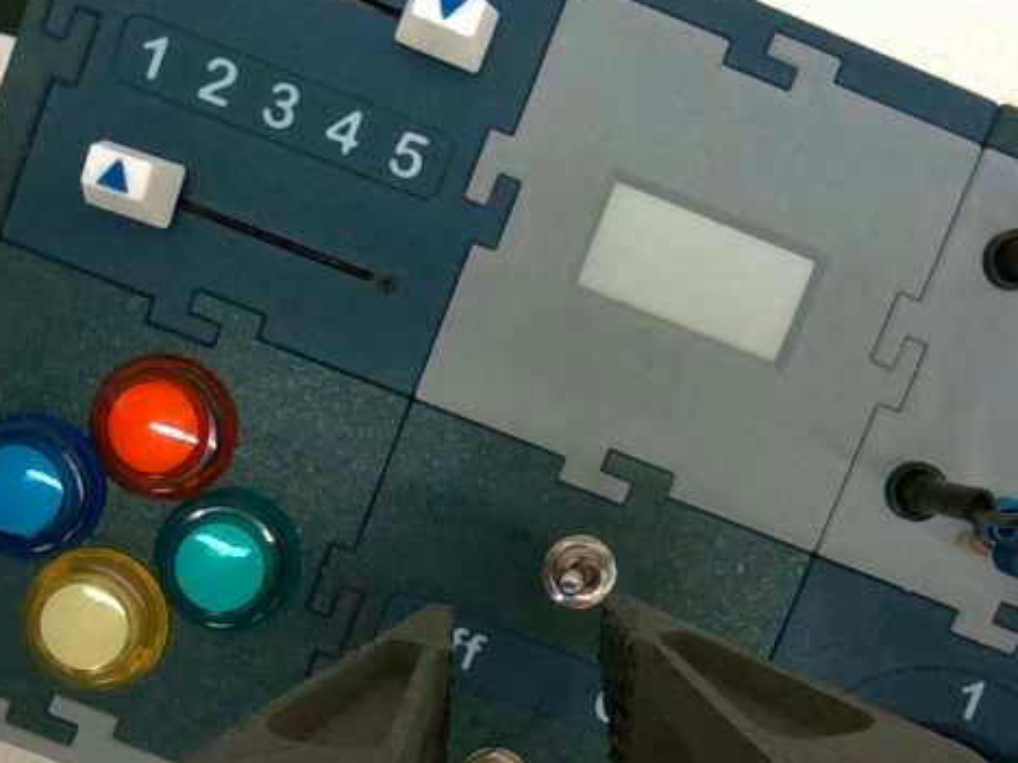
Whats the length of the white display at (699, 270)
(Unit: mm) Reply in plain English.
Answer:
In the real world, the longest dimension of the white display at (699, 270) is about 49 millimetres.
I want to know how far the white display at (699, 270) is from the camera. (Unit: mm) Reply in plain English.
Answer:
The scene depth at the white display at (699, 270) is 210 millimetres.
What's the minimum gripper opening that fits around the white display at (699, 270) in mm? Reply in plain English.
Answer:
For the white display at (699, 270), the width is 25 millimetres.
